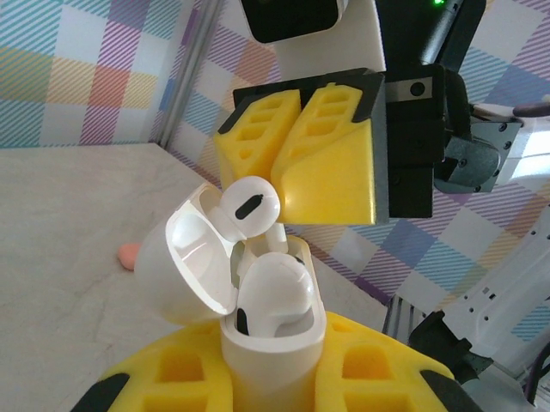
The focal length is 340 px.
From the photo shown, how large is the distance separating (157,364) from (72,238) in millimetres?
487

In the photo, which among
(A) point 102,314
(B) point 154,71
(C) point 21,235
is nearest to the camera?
(A) point 102,314

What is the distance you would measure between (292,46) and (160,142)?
860mm

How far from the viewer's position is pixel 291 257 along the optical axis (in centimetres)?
6.7

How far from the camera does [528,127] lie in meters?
0.251

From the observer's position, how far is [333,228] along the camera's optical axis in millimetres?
820

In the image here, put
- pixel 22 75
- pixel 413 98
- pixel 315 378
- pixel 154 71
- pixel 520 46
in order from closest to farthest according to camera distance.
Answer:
pixel 315 378 < pixel 413 98 < pixel 22 75 < pixel 520 46 < pixel 154 71

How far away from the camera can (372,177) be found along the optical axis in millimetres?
100

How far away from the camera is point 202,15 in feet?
2.675

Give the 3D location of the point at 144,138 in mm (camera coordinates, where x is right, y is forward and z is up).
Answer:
(-340, 912, 186)

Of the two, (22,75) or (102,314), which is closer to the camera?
(102,314)

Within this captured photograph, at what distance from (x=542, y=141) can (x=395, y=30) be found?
16.5 cm

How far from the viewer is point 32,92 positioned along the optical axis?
592 mm

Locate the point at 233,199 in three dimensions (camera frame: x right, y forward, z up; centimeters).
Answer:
(-0.9, 8.5, 0.2)

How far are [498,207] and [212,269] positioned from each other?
0.765 metres

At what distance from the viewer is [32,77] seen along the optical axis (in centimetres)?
58.0

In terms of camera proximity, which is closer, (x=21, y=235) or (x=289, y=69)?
(x=289, y=69)

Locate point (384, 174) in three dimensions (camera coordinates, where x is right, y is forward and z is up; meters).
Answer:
(0.038, 0.112, 0.011)

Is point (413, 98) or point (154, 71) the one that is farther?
point (154, 71)

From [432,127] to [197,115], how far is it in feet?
2.783

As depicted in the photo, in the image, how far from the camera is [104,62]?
681 mm

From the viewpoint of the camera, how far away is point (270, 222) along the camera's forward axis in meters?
0.088
